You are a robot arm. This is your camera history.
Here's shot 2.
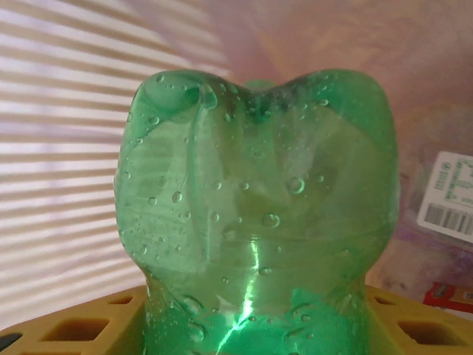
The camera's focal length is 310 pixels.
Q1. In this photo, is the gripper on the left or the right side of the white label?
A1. left

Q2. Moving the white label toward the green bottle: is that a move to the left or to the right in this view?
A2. left

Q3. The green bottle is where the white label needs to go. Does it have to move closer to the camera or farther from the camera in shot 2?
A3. closer

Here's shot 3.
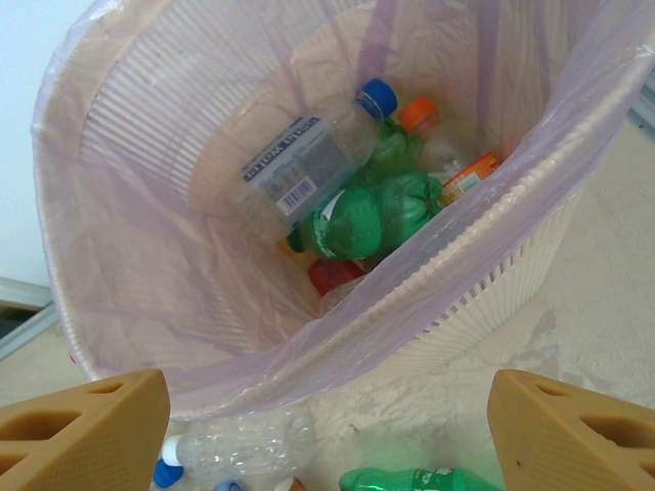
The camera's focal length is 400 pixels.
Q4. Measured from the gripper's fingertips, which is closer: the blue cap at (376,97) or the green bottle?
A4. the green bottle

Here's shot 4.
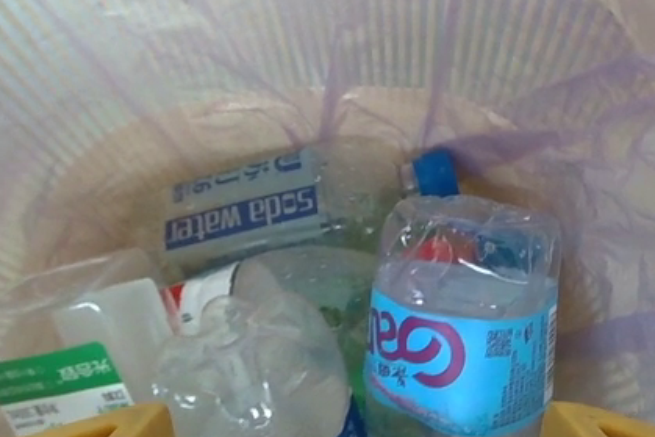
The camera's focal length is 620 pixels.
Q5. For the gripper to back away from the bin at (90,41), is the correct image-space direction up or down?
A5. down

